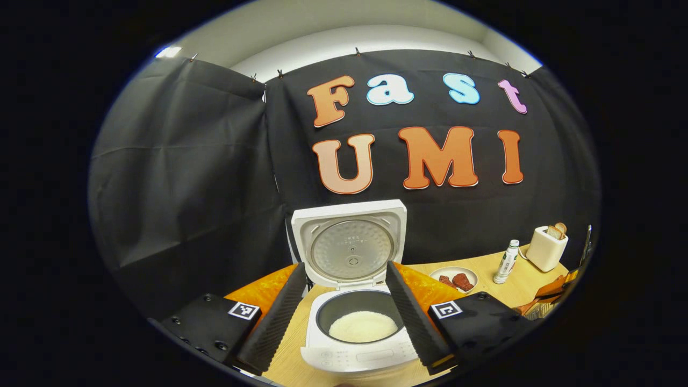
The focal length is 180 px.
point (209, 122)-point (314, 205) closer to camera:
point (209, 122)
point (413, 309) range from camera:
2.8 inches
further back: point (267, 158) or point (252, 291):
point (267, 158)
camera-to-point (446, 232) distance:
27.8 inches
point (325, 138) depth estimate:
35.1 inches
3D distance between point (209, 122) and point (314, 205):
31.8 inches
